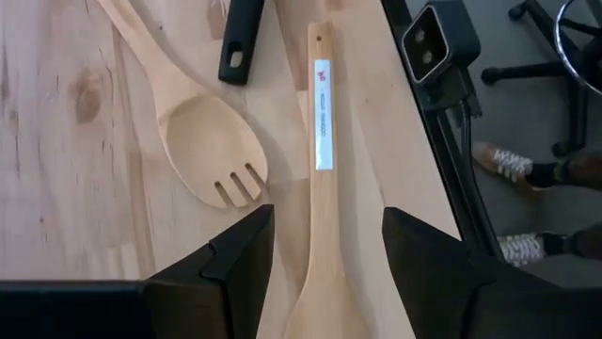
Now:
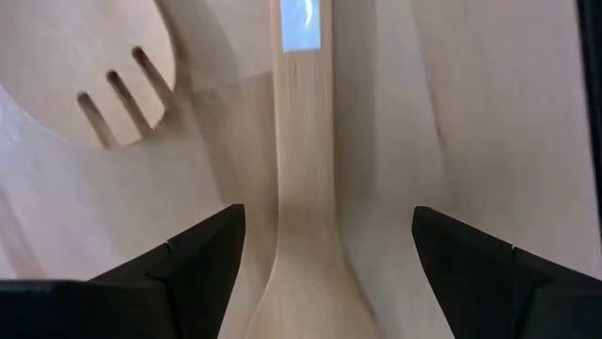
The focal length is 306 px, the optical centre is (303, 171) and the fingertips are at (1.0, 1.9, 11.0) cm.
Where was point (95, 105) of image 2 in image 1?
[223, 187]
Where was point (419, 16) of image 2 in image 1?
[373, 159]
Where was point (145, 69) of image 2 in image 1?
[251, 173]
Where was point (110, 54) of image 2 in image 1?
[233, 165]
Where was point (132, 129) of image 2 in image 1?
[243, 199]
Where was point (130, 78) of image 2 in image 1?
[242, 176]
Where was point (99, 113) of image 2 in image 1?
[225, 191]
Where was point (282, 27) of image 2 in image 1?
[316, 158]
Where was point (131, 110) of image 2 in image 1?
[242, 191]
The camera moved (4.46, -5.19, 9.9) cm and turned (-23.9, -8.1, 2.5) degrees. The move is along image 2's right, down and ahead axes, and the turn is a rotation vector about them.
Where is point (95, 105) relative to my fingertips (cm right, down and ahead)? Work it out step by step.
Same point in image 1: (223, 187)
Lens distortion: small
Corrected for the turn = (223, 187) rotated by (23.9, 8.1, -2.5) degrees = (263, 58)
Disparity in x = 263 - 95 = 168 px
Pixels from centre = 263 - 303 = -40 px
Depth = (focal length * move right - pixels from centre * move ahead) / disparity = (306 * 4.46 - (-40) * 9.9) / 168 = (1364.76 - (-396)) / 168 = 1760.76 / 168 = 10.5 cm
Right of the camera = (x - centre x) * depth / focal length = (95 - 303) * 10.5 / 306 = -7.1 cm
Down from the camera = (y - centre y) * depth / focal length = (105 - 171) * 10.5 / 306 = -2.3 cm
From the fingertips = (right, down, depth) - fingertips = (-7.1, -2.3, 10.5) - (1.0, 1.9, 11.0) = (-8.1, -4.2, -0.5) cm
Between the fingers? no
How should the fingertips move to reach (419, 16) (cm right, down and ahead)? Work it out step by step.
Same point in image 1: (373, 159)
Lens distortion: small, but there's too little parallax to triangulate reliably
Estimated depth: about 10.3 cm
Right of the camera = (x - centre x) * depth / focal length = (419 - 303) * 10.3 / 306 = 3.9 cm
Down from the camera = (y - centre y) * depth / focal length = (16 - 171) * 10.3 / 306 = -5.2 cm
From the fingertips = (right, down, depth) - fingertips = (3.9, -5.2, 10.3) - (1.0, 1.9, 11.0) = (2.9, -7.1, -0.7) cm
Between the fingers? no
